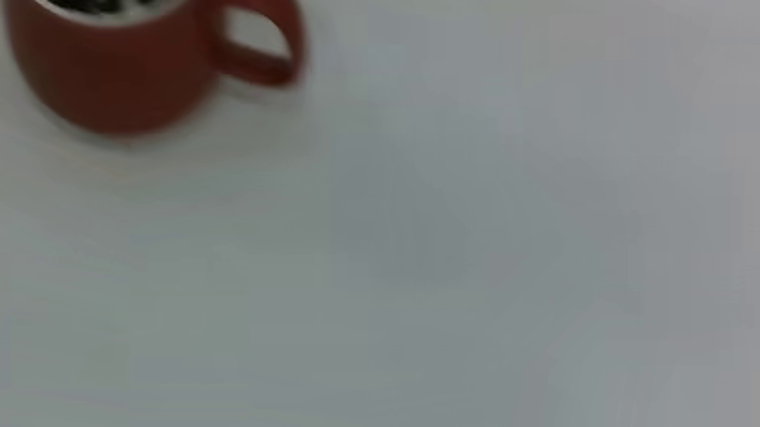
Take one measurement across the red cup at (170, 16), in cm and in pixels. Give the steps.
Physical size ≈ 11.8 cm
Endpoints: (4, 16), (301, 16)
Apparent size = 301 - 4 = 297 px
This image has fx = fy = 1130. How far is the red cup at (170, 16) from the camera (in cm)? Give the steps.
Distance from the camera = focal length · physical size / apparent size = 1130 · 11.8 / 297 = 44.9 cm
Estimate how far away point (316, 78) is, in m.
0.510
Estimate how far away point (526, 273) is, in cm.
48.9
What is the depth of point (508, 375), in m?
0.477
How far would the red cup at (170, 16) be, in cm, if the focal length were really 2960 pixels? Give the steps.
Distance from the camera = focal length · physical size / apparent size = 2960 · 11.8 / 297 = 117.6 cm
